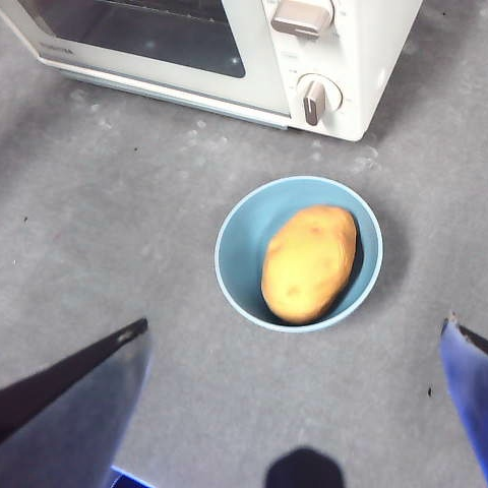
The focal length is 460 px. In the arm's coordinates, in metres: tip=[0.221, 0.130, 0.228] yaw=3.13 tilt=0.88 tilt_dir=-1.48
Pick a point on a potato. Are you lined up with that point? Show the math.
Potato: at (308, 261)
Where the gripper would land if it went straight down: (329, 427)
Gap right in the picture ≈ -0.009 m
Gap up in the picture ≈ 0.100 m
Picture right, in the arm's axes = (cos(yaw), sin(yaw)) = (cos(3.13), sin(3.13)) = (-1.000, 0.012)
Picture up, in the arm's axes = (-sin(yaw), cos(yaw)) = (-0.012, -1.000)
Move = gap right × picture right + gap up × picture up = -0.009 × (-1.000, 0.012) + 0.100 × (-0.012, -1.000) = (0.008, -0.100) m
Target = tip + move = (0.221, 0.130) + (0.008, -0.100) = (0.229, 0.030) m
Distance to move = √(0.008² + (-0.100)²) = 0.100 m
Lined up (within 0.02 m)? 0.100 ≥ 0.02, so no
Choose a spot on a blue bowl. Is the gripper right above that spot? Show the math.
Blue bowl: at (230, 265)
Where the gripper would land if it went straight down: (329, 427)
Gap right in the picture ≈ -0.070 m
Gap up in the picture ≈ 0.107 m
Picture right, in the arm's axes = (cos(yaw), sin(yaw)) = (cos(3.13), sin(3.13)) = (-1.000, 0.012)
Picture up, in the arm's axes = (-sin(yaw), cos(yaw)) = (-0.012, -1.000)
Move = gap right × picture right + gap up × picture up = -0.070 × (-1.000, 0.012) + 0.107 × (-0.012, -1.000) = (0.069, -0.108) m
Target = tip + move = (0.221, 0.130) + (0.069, -0.108) = (0.290, 0.022) m
Distance to move = √(0.069² + (-0.108)²) = 0.128 m
Lined up (within 0.02 m)? 0.128 ≥ 0.02, so no
